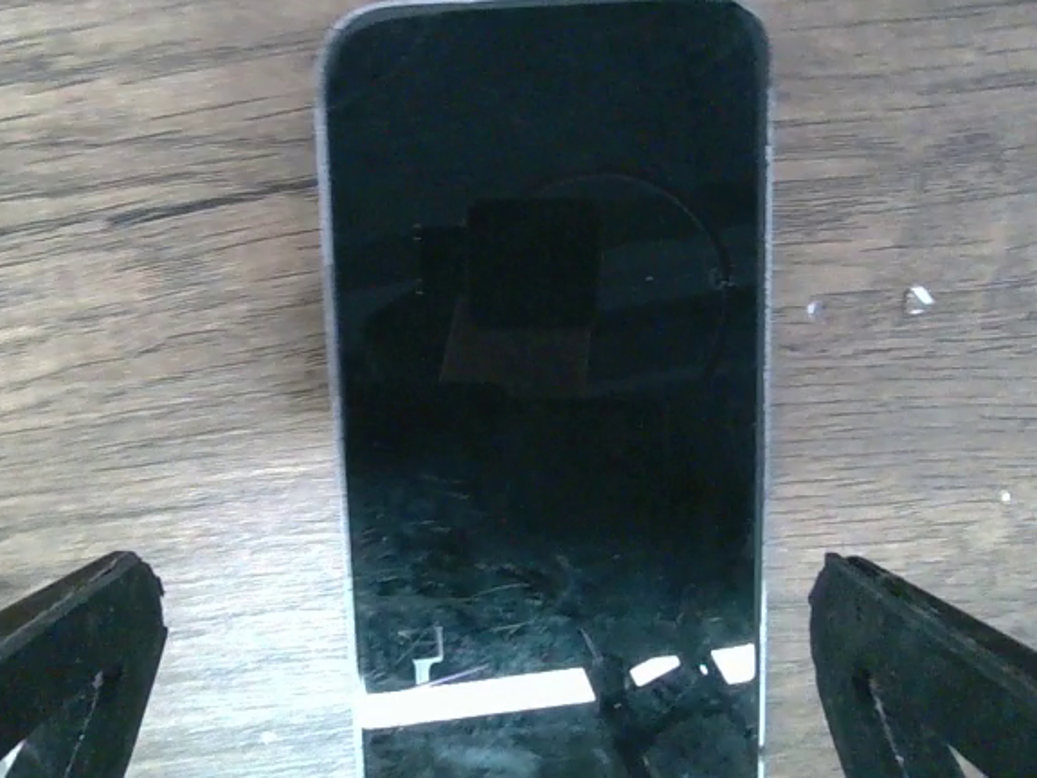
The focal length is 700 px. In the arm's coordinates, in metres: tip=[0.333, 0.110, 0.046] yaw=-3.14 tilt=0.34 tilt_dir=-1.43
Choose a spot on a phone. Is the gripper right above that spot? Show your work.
Phone: pixel (546, 161)
Where the gripper would land: (491, 535)
Error right in the picture ≈ 0.008 m
Error up in the picture ≈ 0.062 m
Picture right, in the arm's axes = (cos(yaw), sin(yaw)) = (cos(-3.14), sin(-3.14)) = (-1.000, -0.002)
Picture up, in the arm's axes = (-sin(yaw), cos(yaw)) = (0.002, -1.000)
Move = error right · picture right + error up · picture up = 0.008 · (-1.000, -0.002) + 0.062 · (0.002, -1.000) = (-0.008, -0.062) m
New position = tip + move = (0.333, 0.110) + (-0.008, -0.062) = (0.325, 0.048) m
Distance to move = √((-0.008)² + (-0.062)²) = 0.063 m
Lined up (within 0.02 m)? 0.063 ≥ 0.02, so no
